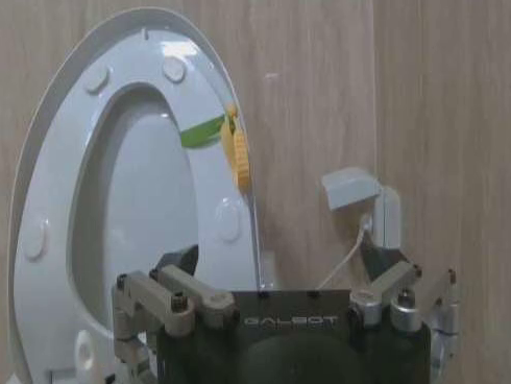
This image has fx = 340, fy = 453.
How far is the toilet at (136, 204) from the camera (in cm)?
51.3
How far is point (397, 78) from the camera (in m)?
0.66
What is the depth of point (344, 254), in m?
0.82
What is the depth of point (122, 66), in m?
0.54
